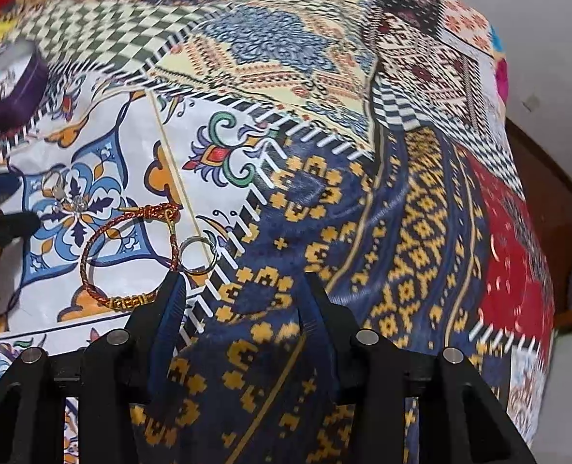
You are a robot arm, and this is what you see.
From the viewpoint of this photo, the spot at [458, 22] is 41.7 cm away.
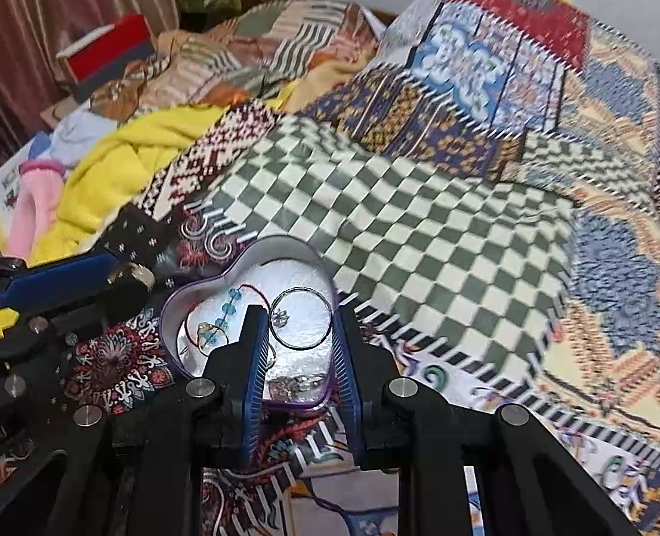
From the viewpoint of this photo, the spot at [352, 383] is 8.7 cm away.
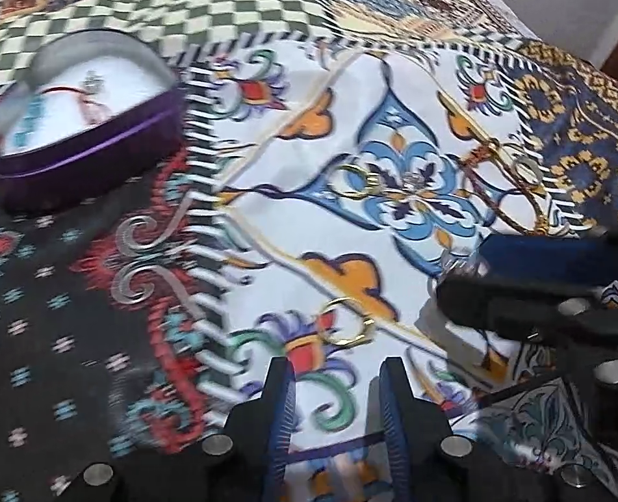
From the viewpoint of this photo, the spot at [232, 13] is 21.0 cm away.
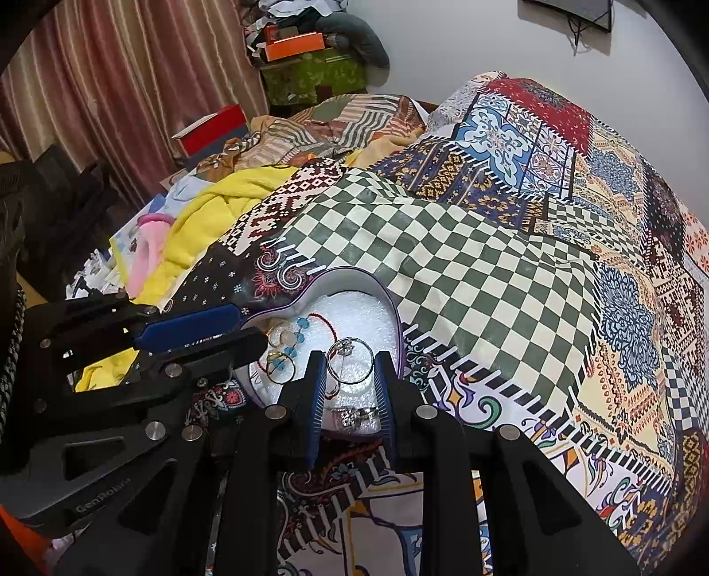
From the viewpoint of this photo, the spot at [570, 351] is 12.4 cm away.
